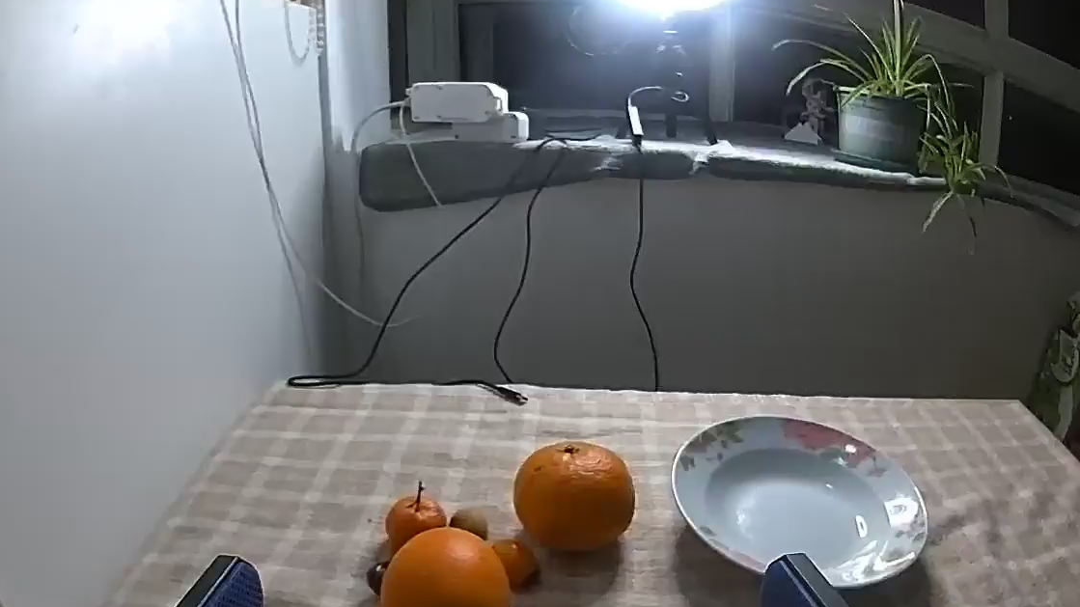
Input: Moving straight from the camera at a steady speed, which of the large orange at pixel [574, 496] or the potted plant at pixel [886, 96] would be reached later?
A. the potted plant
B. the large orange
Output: A
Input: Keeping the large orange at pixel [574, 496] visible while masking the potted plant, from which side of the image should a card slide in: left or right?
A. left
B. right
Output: B
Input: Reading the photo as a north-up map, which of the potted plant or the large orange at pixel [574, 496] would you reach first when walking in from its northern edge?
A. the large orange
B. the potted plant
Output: B
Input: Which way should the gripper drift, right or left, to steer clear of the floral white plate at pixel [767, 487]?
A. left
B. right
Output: A
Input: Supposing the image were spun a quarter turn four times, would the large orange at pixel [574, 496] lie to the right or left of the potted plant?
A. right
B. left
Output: B
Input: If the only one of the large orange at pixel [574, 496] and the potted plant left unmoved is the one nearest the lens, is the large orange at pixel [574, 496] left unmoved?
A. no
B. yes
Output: B
